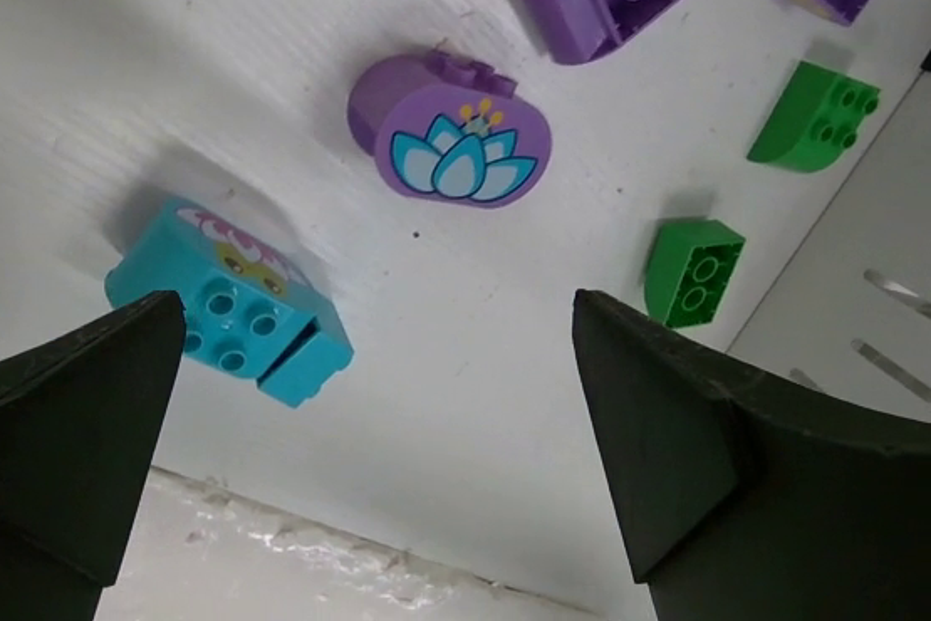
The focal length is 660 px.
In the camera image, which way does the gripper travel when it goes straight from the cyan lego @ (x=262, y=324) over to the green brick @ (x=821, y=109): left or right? right
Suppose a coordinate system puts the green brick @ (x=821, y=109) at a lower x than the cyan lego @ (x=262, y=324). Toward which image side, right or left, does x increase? left
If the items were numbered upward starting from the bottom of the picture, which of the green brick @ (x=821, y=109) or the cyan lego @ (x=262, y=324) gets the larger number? the green brick
